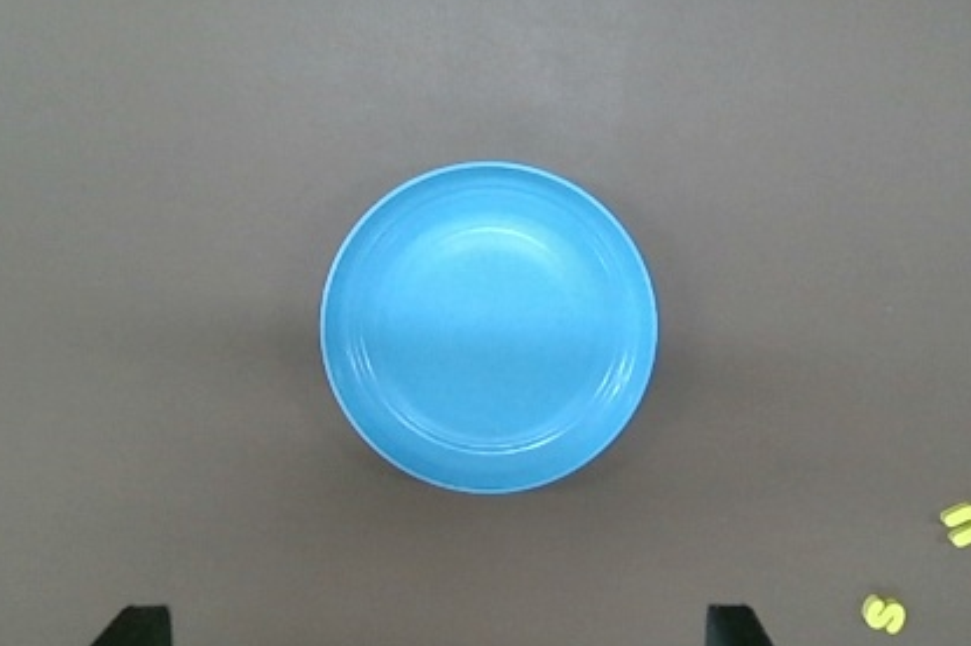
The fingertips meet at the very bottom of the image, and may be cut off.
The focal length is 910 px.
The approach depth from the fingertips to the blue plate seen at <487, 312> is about 39 cm.
